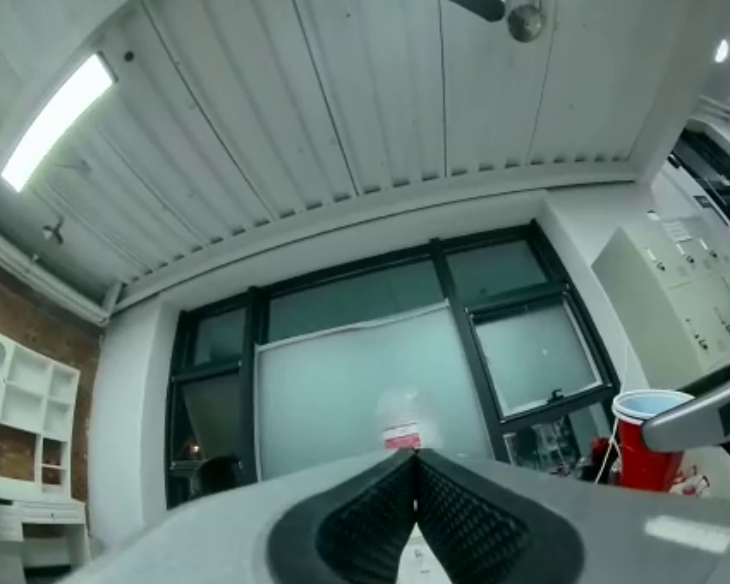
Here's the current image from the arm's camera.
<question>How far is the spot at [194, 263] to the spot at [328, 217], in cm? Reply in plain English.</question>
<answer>Measured in 3D, the distance from the spot at [194, 263] to the spot at [328, 217] is 130.9 centimeters.</answer>
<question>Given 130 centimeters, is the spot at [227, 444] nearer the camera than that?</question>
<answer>no</answer>
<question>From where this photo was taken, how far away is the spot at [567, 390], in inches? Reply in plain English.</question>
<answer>The estimated depth of the spot at [567, 390] from the camera is 51.6 inches.</answer>
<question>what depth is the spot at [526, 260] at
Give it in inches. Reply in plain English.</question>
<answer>The distance between the lens and the spot at [526, 260] is 78.4 inches.</answer>
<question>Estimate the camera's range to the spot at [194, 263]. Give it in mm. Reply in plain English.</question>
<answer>Relative to the camera, the spot at [194, 263] sits at a depth of 2226 millimeters.</answer>
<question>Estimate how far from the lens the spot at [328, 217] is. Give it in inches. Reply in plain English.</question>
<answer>The distance from the camera to the spot at [328, 217] is 80.3 inches.</answer>
